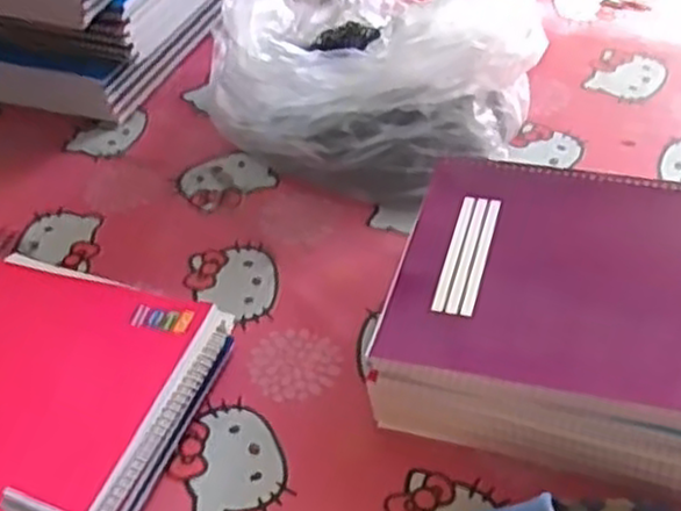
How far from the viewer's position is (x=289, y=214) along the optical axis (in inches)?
28.97

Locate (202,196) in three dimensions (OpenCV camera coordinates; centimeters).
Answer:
(-12.2, -5.2, 76.0)

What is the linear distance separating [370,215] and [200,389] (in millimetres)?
218

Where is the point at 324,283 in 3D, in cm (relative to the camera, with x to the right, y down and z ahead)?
(-1.2, 2.2, 67.0)

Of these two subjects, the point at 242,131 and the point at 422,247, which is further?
the point at 242,131

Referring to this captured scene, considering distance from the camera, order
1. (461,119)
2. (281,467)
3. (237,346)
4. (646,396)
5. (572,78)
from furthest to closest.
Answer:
1. (572,78)
2. (461,119)
3. (237,346)
4. (281,467)
5. (646,396)

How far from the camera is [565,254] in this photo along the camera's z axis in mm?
573

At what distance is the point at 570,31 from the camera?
890 mm

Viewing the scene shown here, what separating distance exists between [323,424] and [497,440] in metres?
0.123

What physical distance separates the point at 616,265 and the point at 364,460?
21.2 centimetres

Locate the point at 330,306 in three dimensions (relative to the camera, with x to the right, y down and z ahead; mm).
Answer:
(-7, 39, 653)

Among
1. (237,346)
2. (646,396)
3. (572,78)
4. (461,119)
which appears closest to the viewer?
(646,396)

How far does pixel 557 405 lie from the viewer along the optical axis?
1.647ft

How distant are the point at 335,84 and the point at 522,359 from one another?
0.285 m

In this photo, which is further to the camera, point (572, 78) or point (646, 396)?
point (572, 78)

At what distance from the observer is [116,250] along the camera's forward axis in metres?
0.727

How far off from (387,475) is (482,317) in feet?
0.385

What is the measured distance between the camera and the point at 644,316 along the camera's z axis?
1.752 feet

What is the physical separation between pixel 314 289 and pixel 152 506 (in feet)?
0.669

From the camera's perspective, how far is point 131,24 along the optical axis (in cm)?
80.4

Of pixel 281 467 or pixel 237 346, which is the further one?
pixel 237 346

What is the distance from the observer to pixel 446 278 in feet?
1.856

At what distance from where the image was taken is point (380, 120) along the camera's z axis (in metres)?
0.725
